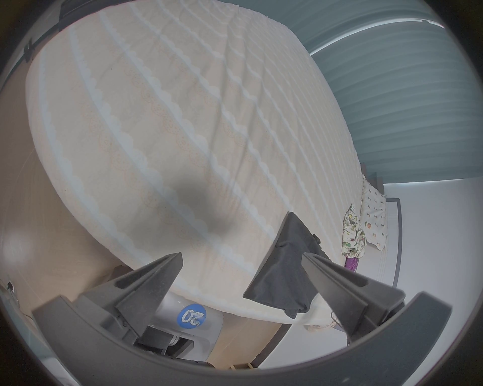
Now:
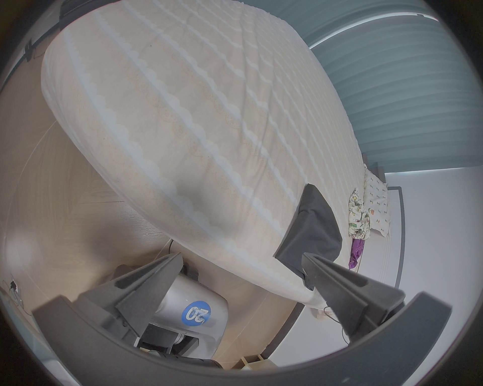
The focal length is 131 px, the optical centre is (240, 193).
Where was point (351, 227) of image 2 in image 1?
[345, 246]
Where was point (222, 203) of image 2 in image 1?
[184, 255]
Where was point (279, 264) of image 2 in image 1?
[252, 302]
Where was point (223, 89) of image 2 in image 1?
[189, 116]
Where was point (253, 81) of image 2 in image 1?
[232, 99]
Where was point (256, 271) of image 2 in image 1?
[228, 309]
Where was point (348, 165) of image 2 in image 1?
[344, 181]
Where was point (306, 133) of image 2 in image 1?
[297, 155]
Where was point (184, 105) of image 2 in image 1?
[139, 145]
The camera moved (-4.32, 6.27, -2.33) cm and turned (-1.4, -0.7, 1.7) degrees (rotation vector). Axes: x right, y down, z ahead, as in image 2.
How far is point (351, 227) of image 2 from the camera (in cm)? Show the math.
In image 1: (345, 246)
Lens distortion: too large to triangulate
Depth by eye: about 56.5 cm
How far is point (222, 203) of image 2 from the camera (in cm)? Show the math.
In image 1: (184, 255)
Lens distortion: too large to triangulate
Depth by eye: about 17.5 cm
